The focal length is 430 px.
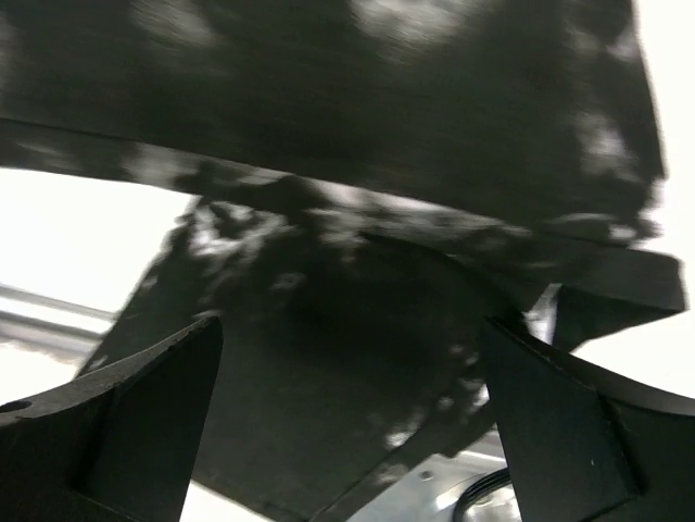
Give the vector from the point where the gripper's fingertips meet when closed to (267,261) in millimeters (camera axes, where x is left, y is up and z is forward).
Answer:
(29, 24, 6)

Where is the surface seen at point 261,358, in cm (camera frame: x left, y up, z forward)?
(3.7, -3.8, 17.2)

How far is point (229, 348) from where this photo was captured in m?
0.173

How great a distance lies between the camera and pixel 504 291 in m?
0.149

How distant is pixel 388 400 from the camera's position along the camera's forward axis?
173mm

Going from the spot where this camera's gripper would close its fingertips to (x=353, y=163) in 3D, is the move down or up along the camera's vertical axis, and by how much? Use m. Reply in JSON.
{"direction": "up", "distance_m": 0.054}

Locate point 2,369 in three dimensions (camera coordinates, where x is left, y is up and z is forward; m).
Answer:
(0.156, -0.047, 0.188)

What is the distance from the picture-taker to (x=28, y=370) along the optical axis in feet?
0.619

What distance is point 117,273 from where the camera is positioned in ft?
0.565

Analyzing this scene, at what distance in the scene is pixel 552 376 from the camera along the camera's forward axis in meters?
0.094

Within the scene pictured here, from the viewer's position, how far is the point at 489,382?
0.137 meters

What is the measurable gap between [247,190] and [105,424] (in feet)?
0.273

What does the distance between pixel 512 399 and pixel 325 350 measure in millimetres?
73

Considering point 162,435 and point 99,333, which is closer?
point 162,435

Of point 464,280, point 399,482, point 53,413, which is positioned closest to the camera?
point 53,413

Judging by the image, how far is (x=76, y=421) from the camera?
0.236 feet

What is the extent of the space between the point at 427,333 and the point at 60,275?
153 millimetres

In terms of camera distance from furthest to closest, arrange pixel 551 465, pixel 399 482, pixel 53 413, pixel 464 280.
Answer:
pixel 399 482 > pixel 464 280 > pixel 551 465 > pixel 53 413

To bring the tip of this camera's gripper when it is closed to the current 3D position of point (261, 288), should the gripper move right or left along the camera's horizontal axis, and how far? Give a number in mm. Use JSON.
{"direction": "left", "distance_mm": 32}

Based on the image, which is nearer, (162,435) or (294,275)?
(162,435)

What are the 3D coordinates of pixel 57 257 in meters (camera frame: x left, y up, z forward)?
(0.122, 0.003, 0.174)

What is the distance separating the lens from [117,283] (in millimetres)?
174

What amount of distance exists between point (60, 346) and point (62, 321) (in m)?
0.012

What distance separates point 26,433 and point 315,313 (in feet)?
0.345

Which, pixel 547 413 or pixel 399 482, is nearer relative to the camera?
pixel 547 413

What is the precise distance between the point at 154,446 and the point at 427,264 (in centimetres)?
9.7

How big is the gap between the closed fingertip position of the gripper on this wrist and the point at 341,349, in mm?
20
